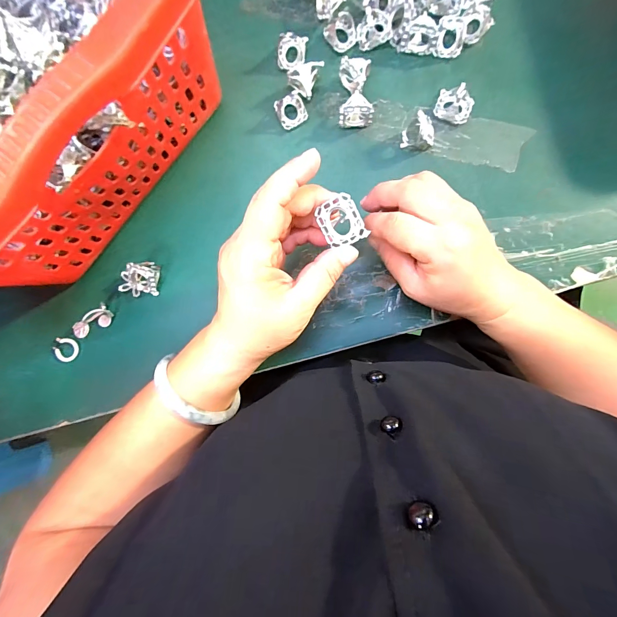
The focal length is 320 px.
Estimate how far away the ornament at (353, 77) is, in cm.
29.5
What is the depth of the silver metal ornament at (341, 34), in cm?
30.2
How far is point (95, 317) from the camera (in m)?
0.30
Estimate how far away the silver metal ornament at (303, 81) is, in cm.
29.9
